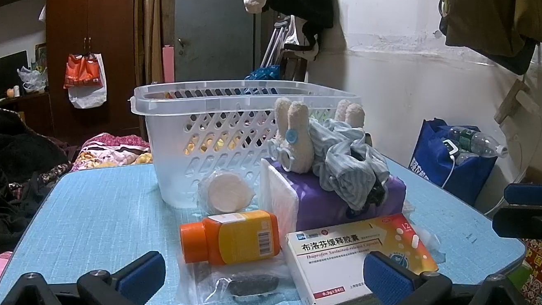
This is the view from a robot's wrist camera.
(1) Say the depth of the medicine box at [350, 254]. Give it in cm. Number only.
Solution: 23
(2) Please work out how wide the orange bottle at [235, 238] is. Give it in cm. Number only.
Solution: 4
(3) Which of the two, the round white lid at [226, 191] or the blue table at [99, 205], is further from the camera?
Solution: blue table
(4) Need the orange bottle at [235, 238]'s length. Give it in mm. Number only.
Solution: 81
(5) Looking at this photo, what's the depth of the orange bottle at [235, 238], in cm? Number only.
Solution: 24
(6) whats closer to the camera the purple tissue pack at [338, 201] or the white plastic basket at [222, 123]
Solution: purple tissue pack
